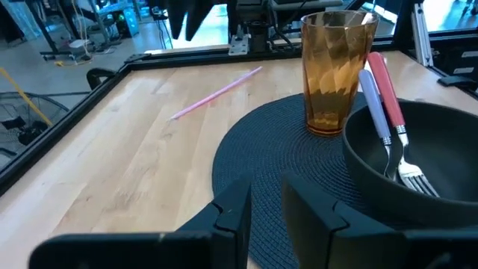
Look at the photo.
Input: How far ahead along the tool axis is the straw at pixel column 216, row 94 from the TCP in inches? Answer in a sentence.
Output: Along where the gripper points, the separation between its tips and the straw at pixel column 216, row 94 is 16.2 inches.
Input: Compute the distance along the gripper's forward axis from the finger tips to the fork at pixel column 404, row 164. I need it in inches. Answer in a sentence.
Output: The forward distance from the fingertips along the approach axis to the fork at pixel column 404, row 164 is 5.6 inches.
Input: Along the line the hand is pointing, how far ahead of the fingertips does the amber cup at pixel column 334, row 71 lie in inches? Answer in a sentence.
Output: Ignoring sideways offset, the amber cup at pixel column 334, row 71 is ahead of the fingertips along the gripper's pointing direction by 8.6 inches.
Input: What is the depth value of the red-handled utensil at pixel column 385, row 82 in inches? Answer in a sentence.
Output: The red-handled utensil at pixel column 385, row 82 sits 11.0 inches from the camera.
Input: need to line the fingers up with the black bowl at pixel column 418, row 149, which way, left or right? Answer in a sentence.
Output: The side of the gripper that the black bowl at pixel column 418, row 149 is on is the right.
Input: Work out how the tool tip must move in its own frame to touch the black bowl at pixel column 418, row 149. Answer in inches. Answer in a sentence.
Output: The TCP reaches the black bowl at pixel column 418, row 149 after a tool-frame translation of 7.9 inches right, 2.2 inches down and 6.5 inches forward.
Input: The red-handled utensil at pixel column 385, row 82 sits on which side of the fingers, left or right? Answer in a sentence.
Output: Aligning the TCP with the red-handled utensil at pixel column 385, row 82 requires a shift to the right.
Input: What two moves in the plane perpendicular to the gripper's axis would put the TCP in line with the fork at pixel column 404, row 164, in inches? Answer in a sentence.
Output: The in-plane displacement from the gripper axis to the fork at pixel column 404, row 164 amounts to 6.7 inches right and 2.5 inches down.
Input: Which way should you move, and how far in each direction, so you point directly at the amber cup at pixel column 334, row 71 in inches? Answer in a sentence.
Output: Relative to where the gripper currently aims, the amber cup at pixel column 334, row 71 lies 4.2 inches right and 1.2 inches up.
